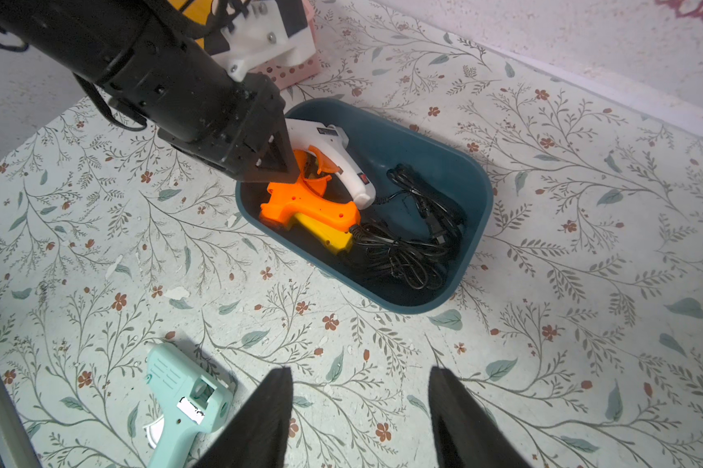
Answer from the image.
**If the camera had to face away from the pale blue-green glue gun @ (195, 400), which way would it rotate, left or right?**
right

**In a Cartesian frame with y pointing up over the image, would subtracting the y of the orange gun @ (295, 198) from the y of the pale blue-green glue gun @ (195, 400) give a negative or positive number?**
negative

